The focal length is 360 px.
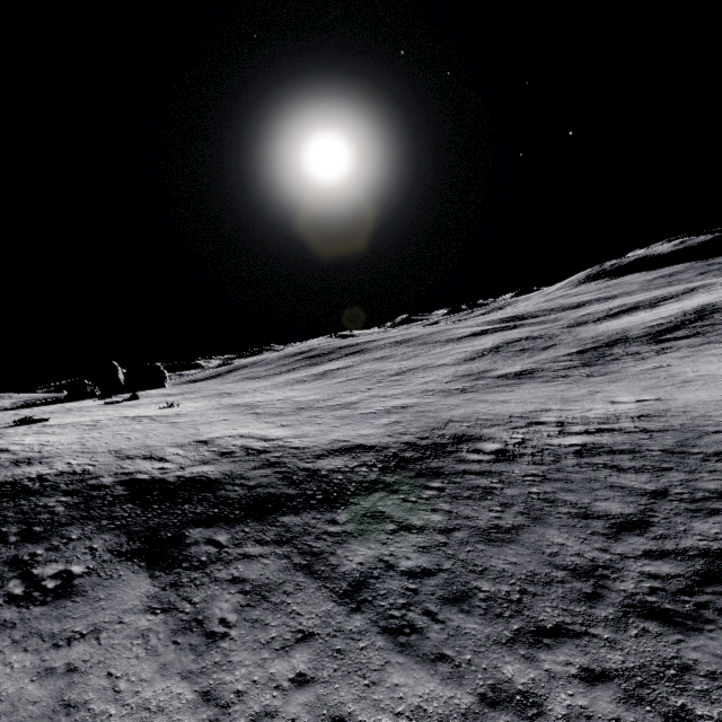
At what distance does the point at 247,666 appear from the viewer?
8.33 meters

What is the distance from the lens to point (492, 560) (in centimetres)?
1026

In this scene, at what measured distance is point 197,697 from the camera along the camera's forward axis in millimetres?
7770

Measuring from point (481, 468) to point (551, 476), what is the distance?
2736mm

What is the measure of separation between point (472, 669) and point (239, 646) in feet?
18.0

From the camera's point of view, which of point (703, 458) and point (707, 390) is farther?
point (707, 390)

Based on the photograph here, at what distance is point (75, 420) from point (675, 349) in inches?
2133

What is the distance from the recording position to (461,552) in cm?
1080

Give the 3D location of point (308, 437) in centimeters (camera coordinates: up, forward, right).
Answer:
(-497, 2356, -342)

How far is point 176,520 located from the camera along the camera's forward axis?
14703mm

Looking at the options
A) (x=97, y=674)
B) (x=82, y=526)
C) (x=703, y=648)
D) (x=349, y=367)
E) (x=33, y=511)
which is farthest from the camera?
(x=349, y=367)

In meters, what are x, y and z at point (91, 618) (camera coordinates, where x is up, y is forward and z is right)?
(-7.22, 10.11, -7.53)

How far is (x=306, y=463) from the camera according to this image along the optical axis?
19062 millimetres

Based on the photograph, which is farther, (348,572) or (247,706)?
(348,572)

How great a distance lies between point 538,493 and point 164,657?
1219 cm

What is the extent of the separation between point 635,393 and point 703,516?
12.5m

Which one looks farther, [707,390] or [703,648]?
[707,390]

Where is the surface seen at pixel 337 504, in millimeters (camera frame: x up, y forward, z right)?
(-5833, 14641, -938)

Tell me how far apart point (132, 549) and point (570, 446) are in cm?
1798

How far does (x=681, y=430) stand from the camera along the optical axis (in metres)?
15.2

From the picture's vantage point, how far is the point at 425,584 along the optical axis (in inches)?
387

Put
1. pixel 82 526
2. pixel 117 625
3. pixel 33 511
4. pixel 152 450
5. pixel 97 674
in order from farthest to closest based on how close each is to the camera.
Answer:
1. pixel 152 450
2. pixel 33 511
3. pixel 82 526
4. pixel 117 625
5. pixel 97 674

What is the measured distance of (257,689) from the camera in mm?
7758
